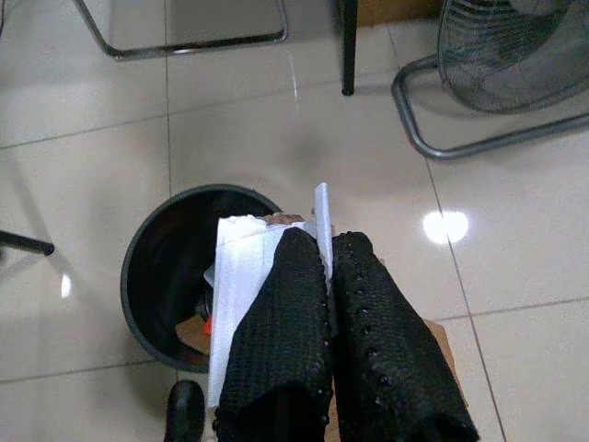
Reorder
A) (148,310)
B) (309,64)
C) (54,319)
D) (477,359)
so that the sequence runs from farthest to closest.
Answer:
(309,64), (54,319), (477,359), (148,310)

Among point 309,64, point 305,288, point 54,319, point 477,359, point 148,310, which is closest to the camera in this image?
point 305,288

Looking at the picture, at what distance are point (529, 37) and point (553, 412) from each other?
576mm

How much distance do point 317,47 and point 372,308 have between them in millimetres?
904

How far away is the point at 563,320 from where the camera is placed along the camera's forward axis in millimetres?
643

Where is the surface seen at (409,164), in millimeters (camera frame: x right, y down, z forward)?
(232, -105, 757)

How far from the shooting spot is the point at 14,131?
0.90 metres

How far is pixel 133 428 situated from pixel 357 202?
1.921 feet

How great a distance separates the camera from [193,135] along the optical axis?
0.84m

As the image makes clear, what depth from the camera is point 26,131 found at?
0.90 metres

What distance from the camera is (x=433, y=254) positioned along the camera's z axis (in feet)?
2.30

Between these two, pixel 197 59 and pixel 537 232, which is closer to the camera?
pixel 537 232

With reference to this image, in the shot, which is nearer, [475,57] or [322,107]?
[475,57]

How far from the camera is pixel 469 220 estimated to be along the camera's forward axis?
71.2cm

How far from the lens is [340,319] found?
6.7 centimetres

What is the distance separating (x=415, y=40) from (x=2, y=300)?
1049 mm

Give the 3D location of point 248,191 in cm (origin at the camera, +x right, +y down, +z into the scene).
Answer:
(-6.3, -3.4, 51.1)

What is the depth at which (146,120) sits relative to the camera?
86.5cm

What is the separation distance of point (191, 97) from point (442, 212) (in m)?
0.61

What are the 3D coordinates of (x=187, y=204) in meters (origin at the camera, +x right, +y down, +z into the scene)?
(-0.155, -0.016, 0.535)

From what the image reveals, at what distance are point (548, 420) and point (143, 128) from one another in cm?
96.0

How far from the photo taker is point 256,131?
828 millimetres

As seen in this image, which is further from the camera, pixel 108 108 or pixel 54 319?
pixel 108 108
